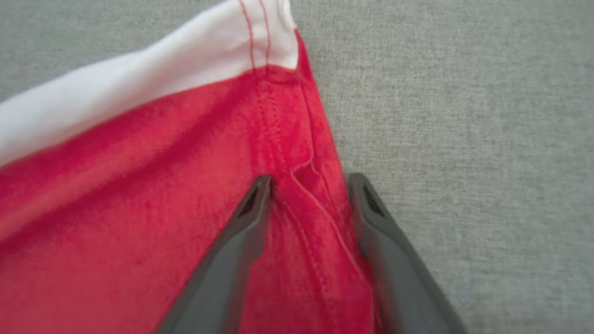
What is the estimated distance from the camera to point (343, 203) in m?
0.09

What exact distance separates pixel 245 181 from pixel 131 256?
0.05 m

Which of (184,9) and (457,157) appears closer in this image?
(457,157)

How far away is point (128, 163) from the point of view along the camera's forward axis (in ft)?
0.34

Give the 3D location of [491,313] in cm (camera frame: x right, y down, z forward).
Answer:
(6.3, 4.8, 8.3)

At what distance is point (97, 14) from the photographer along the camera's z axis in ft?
0.42

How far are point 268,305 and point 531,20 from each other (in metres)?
0.16

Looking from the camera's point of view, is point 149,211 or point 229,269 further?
point 149,211

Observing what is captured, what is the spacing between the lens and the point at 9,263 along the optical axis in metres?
0.10

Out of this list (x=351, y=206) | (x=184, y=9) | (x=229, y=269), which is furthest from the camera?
(x=184, y=9)

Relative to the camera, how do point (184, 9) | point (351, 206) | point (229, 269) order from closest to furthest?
point (229, 269), point (351, 206), point (184, 9)

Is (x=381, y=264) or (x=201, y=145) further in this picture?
(x=201, y=145)

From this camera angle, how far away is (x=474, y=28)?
110 millimetres

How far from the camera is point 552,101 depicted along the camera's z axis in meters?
0.10

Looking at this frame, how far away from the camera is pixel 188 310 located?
0.06 meters

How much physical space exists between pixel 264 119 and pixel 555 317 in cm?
12.2

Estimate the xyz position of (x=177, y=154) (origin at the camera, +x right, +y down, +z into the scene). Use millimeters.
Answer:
(-48, -5, 103)

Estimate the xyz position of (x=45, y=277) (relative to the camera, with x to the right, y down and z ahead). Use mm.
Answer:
(-93, 41, 94)

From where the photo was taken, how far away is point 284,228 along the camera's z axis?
0.09m

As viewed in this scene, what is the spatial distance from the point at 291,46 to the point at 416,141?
6.3 centimetres

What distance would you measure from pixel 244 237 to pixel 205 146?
1.78 inches

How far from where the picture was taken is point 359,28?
11.4cm
